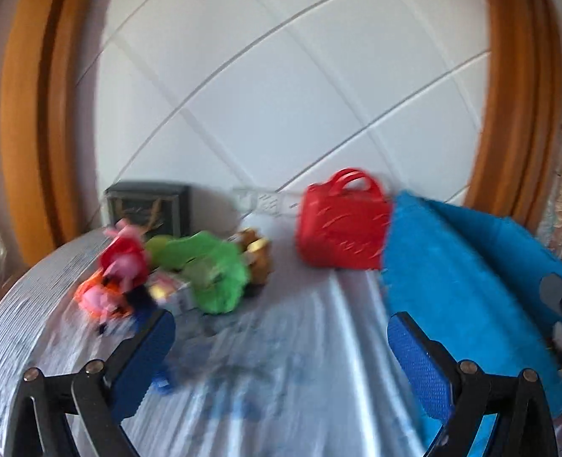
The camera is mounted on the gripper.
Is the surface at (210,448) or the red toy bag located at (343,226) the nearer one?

surface at (210,448)

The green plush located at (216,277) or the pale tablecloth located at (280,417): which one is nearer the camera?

pale tablecloth

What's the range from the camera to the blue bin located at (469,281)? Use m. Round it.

0.28

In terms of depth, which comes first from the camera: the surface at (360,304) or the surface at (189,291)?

surface at (189,291)

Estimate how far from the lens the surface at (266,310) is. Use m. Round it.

0.59

